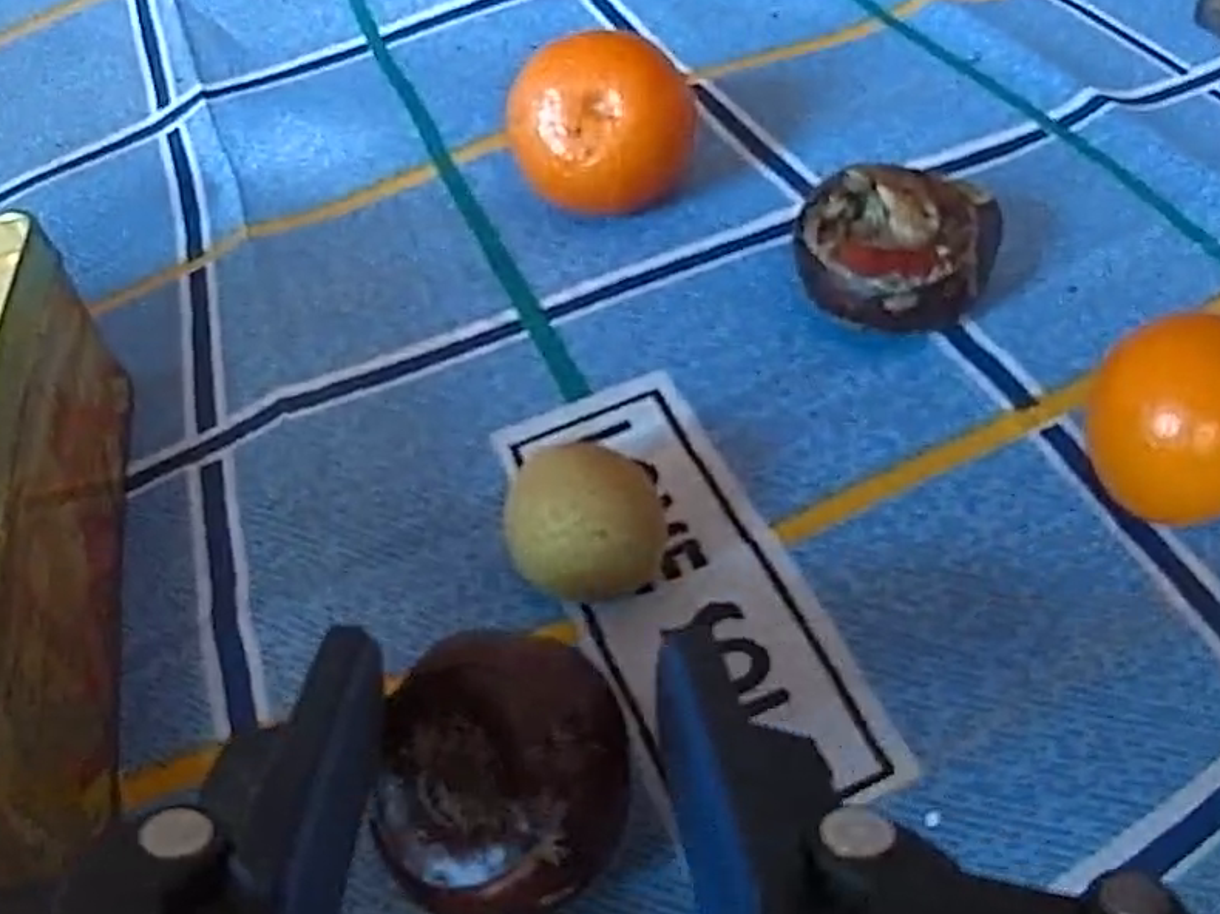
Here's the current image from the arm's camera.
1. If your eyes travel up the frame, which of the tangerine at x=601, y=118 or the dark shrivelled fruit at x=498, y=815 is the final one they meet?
the tangerine
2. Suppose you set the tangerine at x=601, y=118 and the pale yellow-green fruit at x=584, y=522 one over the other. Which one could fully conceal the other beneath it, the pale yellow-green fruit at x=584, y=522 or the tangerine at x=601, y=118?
the tangerine
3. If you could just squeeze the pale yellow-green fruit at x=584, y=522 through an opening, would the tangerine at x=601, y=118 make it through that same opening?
no
